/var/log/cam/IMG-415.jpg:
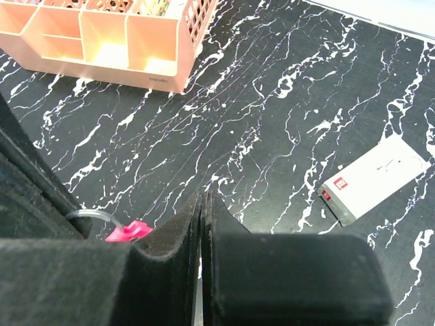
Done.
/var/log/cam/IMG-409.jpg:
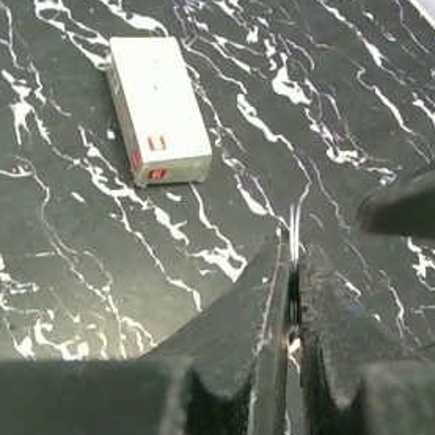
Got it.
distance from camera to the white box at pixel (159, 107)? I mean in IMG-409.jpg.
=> 457 millimetres
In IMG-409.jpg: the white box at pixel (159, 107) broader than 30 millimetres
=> Yes
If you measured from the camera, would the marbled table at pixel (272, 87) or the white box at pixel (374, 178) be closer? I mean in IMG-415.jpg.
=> The white box
